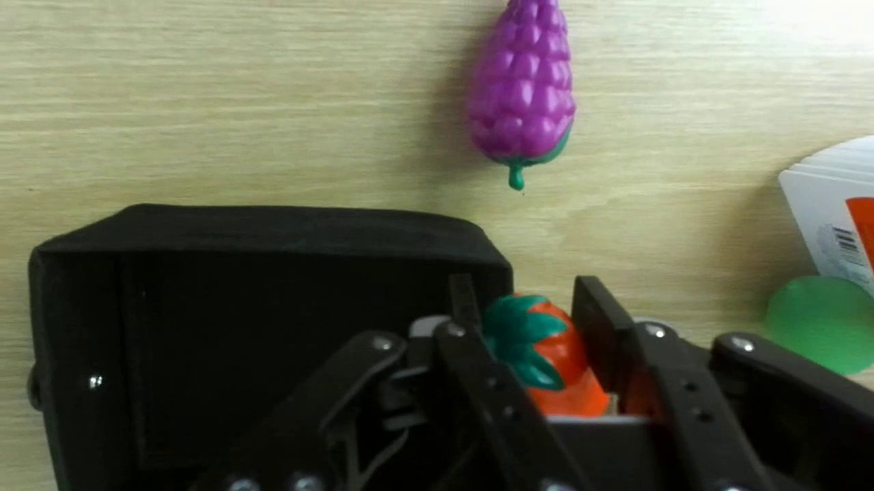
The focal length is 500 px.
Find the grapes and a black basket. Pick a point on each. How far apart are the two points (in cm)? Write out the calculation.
Grapes: pixel (523, 95), depth ~ 19.4 cm
Black basket: pixel (308, 228), depth ~ 20.3 cm
Offset across the image ~ 10.0 cm
Depth offset = 20.3 - 19.4 = 0.9 cm
Straight-line distance = sqrt(offset across the image**2 + depth offset**2) = sqrt(10.0**2 + 0.9**2) = 10.0 cm
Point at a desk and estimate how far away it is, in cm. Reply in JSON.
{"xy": [239, 137], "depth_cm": 22.7}
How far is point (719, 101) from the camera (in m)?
0.250
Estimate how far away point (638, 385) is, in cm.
11.4
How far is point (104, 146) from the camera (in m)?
0.221
